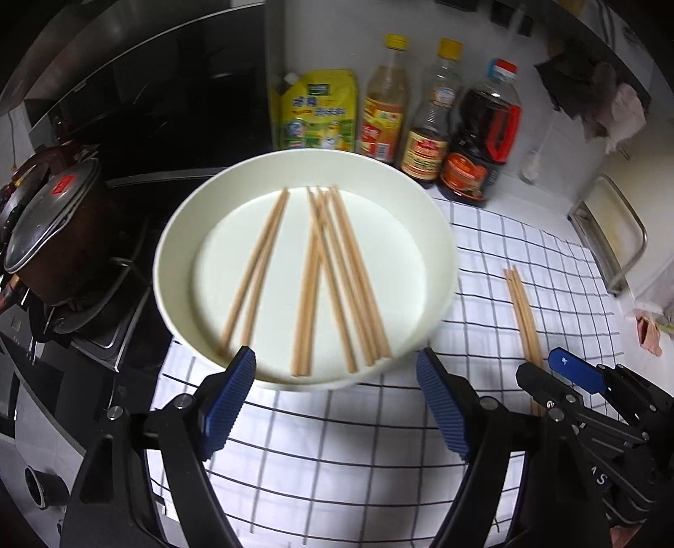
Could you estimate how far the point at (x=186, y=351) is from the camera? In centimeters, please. 23.0 cm
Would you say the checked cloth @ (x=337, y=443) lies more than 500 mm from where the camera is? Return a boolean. False
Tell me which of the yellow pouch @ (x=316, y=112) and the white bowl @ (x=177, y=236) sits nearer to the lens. The white bowl
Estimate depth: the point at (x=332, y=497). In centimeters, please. 16.4 cm
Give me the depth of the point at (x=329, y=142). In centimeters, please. 39.0 cm
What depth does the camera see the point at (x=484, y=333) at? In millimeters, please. 261 mm
